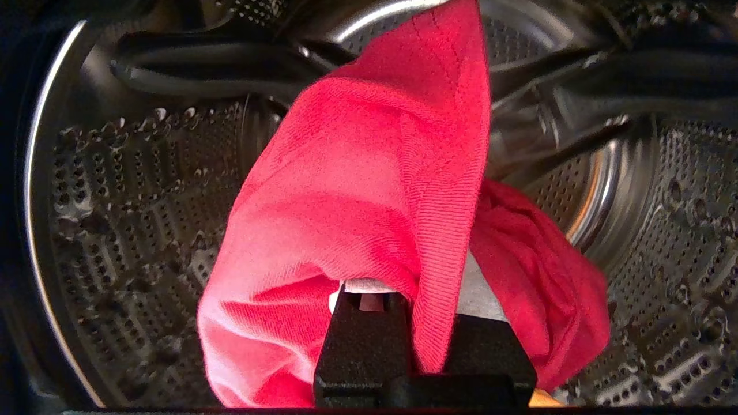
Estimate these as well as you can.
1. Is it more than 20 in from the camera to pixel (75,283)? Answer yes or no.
No
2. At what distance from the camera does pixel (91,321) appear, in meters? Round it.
~0.26 m
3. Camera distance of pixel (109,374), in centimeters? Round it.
~27 cm
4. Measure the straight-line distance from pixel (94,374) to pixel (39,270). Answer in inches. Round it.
~3 in
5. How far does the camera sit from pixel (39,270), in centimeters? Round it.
~23 cm
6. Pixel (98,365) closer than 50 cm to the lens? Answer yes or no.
Yes
